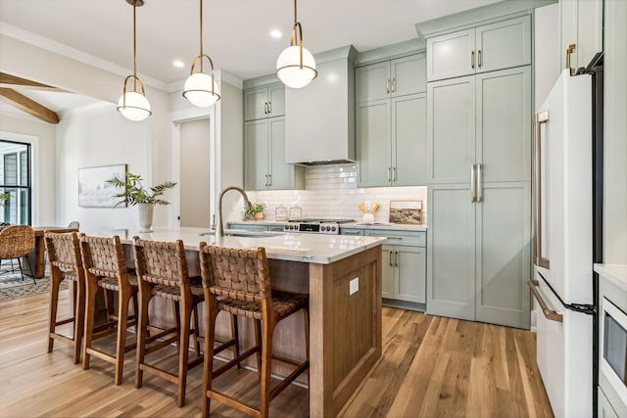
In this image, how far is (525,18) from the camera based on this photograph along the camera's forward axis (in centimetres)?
308

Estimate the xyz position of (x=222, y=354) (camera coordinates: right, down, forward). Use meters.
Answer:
(-0.66, 1.06, 2.46)

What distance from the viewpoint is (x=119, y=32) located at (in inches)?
146

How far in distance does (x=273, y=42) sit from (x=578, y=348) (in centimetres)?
392

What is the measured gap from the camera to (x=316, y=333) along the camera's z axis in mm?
1727

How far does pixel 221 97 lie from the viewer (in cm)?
472

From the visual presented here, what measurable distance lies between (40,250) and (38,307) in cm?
194

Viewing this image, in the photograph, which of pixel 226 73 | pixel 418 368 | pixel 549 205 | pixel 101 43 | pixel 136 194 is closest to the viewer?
pixel 549 205

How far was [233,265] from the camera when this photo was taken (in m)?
1.69

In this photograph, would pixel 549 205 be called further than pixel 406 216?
No

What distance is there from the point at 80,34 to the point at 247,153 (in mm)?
2363

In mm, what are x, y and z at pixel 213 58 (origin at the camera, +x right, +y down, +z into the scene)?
(-1298, -1950, 4367)

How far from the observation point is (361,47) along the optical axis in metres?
4.01

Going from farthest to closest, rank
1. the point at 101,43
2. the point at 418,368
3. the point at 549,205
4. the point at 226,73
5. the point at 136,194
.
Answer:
the point at 226,73
the point at 101,43
the point at 136,194
the point at 418,368
the point at 549,205

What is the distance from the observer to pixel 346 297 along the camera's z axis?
1.96 meters

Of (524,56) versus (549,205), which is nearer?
(549,205)

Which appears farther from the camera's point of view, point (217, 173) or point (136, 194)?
point (217, 173)

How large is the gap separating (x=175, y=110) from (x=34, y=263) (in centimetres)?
323

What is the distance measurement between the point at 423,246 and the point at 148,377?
2695 millimetres

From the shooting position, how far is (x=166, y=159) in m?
5.29

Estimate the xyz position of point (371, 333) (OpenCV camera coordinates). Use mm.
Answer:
(416, 888, 2412)

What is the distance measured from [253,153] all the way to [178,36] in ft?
5.90

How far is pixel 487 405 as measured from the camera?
1937 mm
